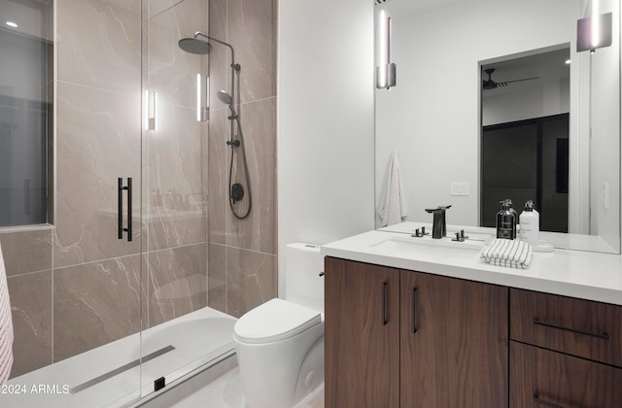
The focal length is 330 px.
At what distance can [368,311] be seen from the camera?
1.27 metres

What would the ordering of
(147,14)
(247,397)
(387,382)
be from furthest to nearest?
(147,14), (247,397), (387,382)

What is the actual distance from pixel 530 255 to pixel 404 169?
29.5 inches

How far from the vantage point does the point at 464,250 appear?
1.42 m

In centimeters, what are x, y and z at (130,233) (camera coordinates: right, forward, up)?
(-106, 193, -17)

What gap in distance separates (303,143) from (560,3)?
54.1 inches

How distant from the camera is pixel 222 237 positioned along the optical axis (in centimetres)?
234

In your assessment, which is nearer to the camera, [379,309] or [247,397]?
[379,309]

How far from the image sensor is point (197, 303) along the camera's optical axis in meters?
2.22

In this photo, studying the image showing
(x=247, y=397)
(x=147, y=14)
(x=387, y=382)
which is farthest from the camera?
(x=147, y=14)

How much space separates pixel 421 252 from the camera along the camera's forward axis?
1.39 meters

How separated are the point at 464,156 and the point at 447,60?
1.54 ft

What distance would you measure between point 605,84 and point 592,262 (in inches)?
27.7

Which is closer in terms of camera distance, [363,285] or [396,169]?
[363,285]

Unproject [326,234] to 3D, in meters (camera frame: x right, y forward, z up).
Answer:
(0.09, 2.03, -0.19)

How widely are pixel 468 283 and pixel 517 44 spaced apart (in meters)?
1.08

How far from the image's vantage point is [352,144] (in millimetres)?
1902

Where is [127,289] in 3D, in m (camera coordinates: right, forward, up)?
(-1.20, 2.16, -0.56)

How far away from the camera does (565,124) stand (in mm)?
1332

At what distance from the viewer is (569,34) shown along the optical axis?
4.34 ft

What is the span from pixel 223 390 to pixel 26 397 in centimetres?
98

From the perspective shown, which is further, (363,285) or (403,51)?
(403,51)

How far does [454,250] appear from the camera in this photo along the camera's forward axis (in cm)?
144
